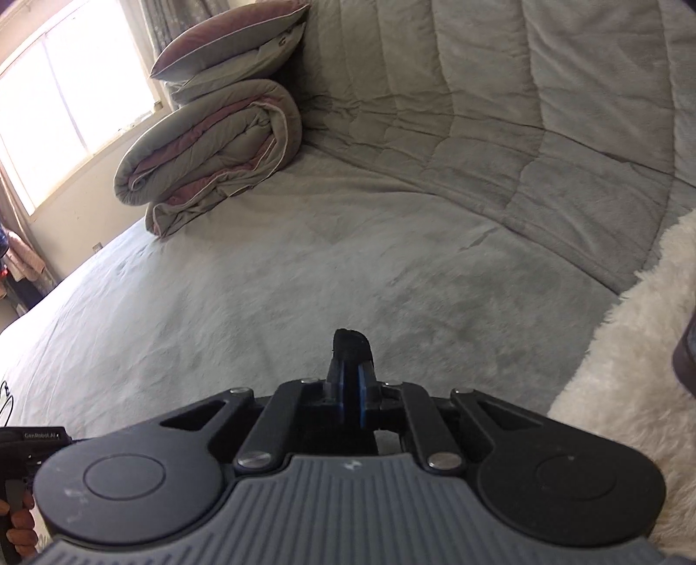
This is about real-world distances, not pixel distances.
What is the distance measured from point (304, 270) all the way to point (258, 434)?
0.288 m

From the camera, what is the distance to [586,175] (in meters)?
0.194

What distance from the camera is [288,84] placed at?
79.0 centimetres

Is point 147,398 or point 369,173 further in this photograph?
point 369,173

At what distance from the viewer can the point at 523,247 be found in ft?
0.759

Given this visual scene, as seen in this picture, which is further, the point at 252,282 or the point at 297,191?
the point at 297,191

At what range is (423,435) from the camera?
0.206ft

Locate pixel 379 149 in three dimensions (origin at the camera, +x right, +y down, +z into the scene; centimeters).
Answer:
(4.5, -21.8, 47.4)

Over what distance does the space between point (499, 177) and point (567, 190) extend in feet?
0.247

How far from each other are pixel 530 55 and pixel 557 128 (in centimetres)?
7.1

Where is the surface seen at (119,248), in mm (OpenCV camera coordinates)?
(-776, -132, 879)

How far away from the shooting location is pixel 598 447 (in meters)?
0.048

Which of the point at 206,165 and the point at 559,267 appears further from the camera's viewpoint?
the point at 206,165

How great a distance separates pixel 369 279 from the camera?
0.949 feet

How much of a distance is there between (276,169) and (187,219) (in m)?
0.247

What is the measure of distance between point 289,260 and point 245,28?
60.0cm

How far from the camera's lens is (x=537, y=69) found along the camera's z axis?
197 mm

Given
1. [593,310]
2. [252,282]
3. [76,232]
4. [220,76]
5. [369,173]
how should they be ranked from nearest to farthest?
1. [593,310]
2. [252,282]
3. [369,173]
4. [220,76]
5. [76,232]

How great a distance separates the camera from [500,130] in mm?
276

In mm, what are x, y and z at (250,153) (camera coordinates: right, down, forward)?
(-237, -318, 692)

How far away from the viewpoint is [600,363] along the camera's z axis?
0.104 meters

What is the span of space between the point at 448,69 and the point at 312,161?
1.304 feet

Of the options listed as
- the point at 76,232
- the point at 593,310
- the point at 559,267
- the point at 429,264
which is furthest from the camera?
the point at 76,232
